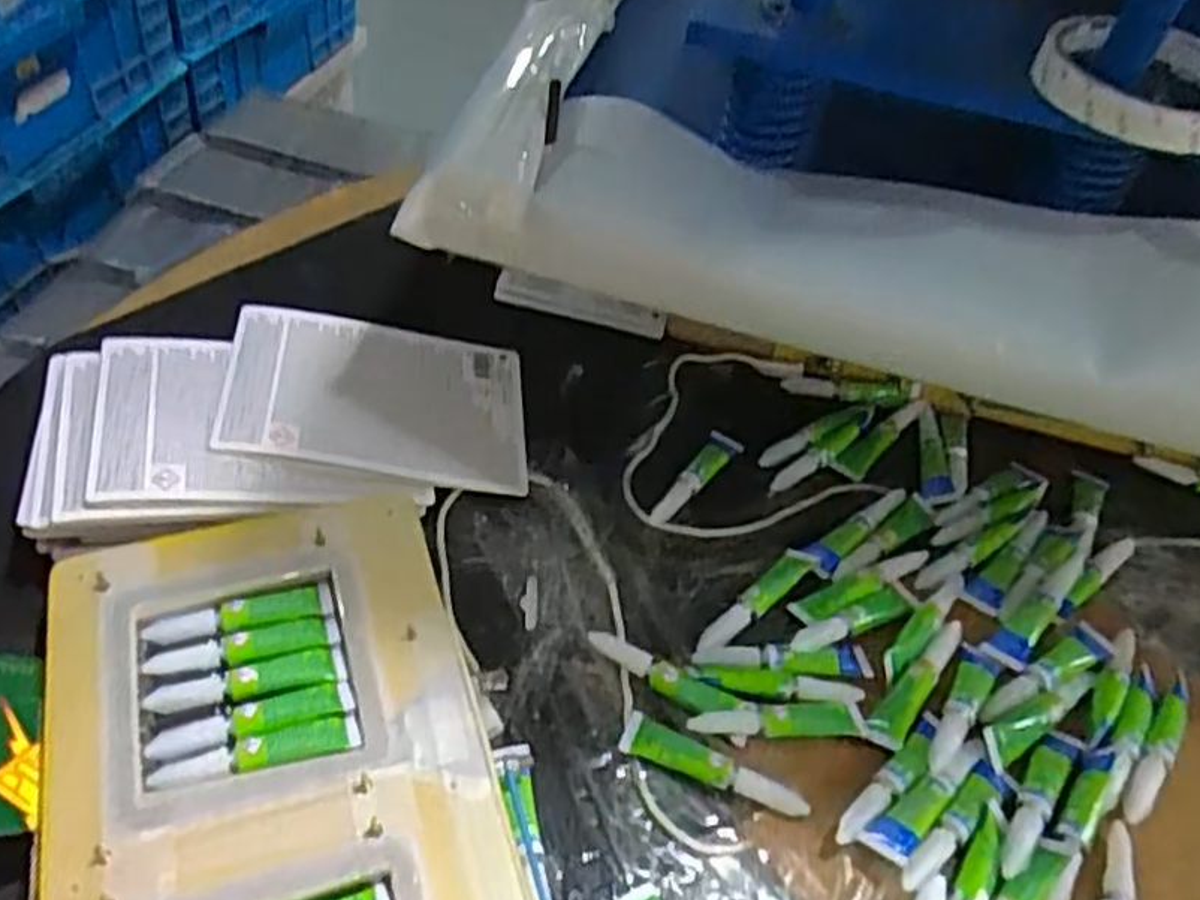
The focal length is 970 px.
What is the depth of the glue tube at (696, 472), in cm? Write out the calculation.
Edges: (649, 521), (733, 439)
True size ≈ 6.6 cm
Size in the image = √((733 − 649)² + (521 − 439)²) = 117 px
Distance = focal length × true size / size in the image = 970 × 6.6 / 117 = 54.7 cm
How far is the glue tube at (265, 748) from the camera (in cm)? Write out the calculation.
Edges: (145, 776), (360, 732)
True size ≈ 8.9 cm
Size in the image = √((360 − 145)² + (776 − 732)²) = 219 px
Distance = focal length × true size / size in the image = 970 × 8.9 / 219 = 39.4 cm
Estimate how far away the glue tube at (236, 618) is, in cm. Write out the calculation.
Edges: (139, 634), (331, 595)
True size ≈ 8.8 cm
Size in the image = √((331 − 139)² + (634 − 595)²) = 196 px
Distance = focal length × true size / size in the image = 970 × 8.8 / 196 = 43.6 cm
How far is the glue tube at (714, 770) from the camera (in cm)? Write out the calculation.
Edges: (623, 729), (806, 815)
True size ≈ 8.9 cm
Size in the image = √((806 − 623)² + (815 − 729)²) = 202 px
Distance = focal length × true size / size in the image = 970 × 8.9 / 202 = 42.7 cm
